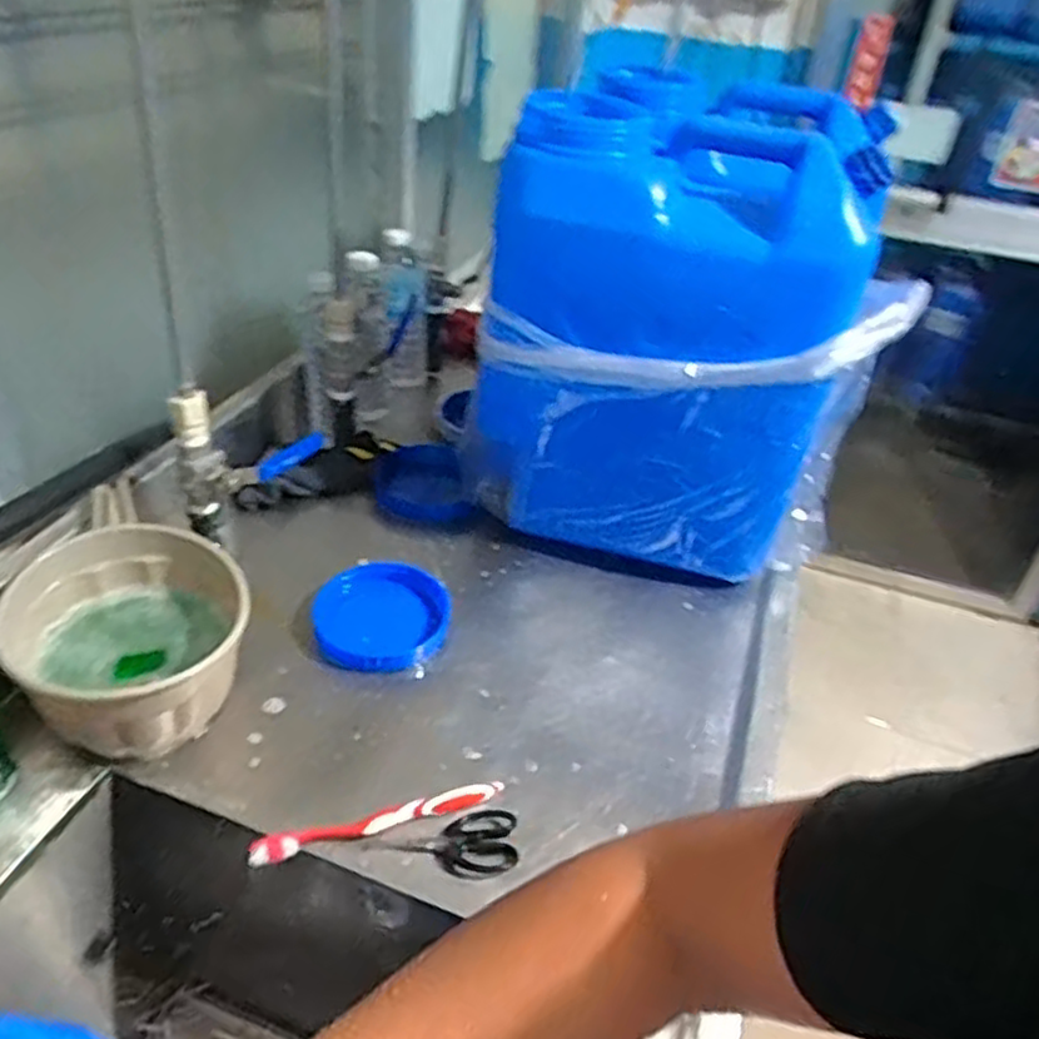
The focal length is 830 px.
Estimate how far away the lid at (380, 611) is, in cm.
76.8
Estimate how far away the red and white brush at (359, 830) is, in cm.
61.2
